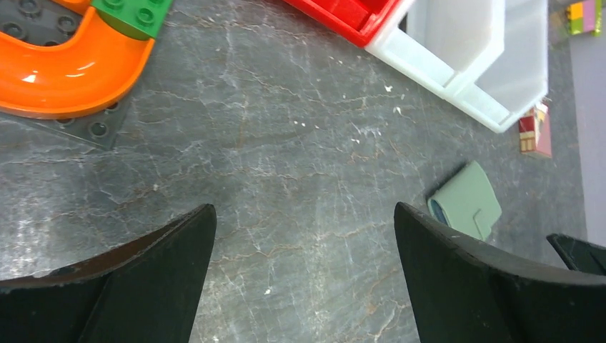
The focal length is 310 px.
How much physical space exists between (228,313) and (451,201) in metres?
0.252

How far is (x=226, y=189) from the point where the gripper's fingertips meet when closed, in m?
0.085

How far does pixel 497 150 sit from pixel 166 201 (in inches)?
17.31

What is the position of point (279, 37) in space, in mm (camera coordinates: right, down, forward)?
(-23, -110, 251)

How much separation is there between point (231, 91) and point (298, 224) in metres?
0.112

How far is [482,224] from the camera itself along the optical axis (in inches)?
13.86

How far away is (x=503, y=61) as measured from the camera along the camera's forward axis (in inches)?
15.63

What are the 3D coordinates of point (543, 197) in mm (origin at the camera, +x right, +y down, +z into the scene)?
(398, 43, 518)

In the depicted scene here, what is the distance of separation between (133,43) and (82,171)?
76mm

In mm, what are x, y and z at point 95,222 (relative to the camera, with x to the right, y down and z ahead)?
(-118, 28, 170)

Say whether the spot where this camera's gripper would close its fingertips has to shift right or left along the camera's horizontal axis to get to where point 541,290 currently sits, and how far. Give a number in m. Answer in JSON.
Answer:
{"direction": "right", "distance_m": 0.045}

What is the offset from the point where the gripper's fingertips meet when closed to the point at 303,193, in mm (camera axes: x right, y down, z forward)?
(-2, -2, 99)

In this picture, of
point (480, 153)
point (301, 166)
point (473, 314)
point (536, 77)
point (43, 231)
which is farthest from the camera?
point (480, 153)

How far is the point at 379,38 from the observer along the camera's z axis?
26.0 cm

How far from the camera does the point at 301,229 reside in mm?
245

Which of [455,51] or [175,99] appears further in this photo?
[455,51]

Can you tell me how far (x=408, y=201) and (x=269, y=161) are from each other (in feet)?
0.535

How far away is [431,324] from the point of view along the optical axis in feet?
0.345

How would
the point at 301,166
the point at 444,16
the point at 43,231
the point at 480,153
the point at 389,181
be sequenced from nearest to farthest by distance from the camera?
the point at 43,231, the point at 301,166, the point at 389,181, the point at 444,16, the point at 480,153

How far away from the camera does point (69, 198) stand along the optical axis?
0.541 ft

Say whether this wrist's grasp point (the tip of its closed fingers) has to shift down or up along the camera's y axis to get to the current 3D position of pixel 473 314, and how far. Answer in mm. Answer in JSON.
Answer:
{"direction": "down", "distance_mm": 18}

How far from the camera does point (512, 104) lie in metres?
0.379

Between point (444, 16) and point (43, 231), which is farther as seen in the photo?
point (444, 16)

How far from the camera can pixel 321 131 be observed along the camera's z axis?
0.265 metres

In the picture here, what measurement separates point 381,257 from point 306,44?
204 millimetres

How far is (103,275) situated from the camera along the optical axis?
0.070m

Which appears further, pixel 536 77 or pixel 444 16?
pixel 536 77
